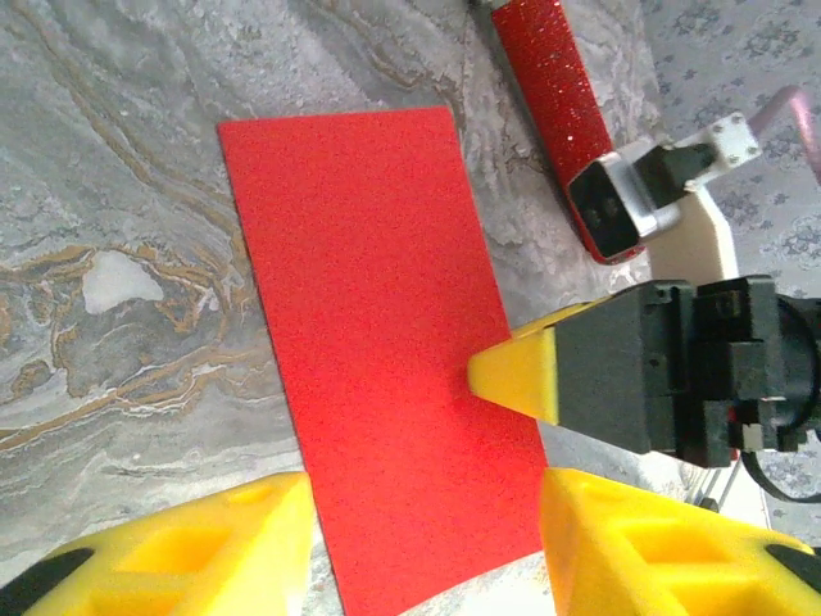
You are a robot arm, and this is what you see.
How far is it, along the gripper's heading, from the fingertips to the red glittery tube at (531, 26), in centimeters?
26.5cm

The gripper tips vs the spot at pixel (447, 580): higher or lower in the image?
higher

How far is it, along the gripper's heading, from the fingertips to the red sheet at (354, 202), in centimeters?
14.7cm

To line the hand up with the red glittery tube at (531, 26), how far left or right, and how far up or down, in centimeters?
6.2cm right, then 9.5cm up

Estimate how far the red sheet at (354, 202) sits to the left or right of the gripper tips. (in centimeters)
3.0cm left

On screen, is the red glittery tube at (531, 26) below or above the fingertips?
above

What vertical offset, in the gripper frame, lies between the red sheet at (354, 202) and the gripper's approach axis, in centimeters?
2.0cm up

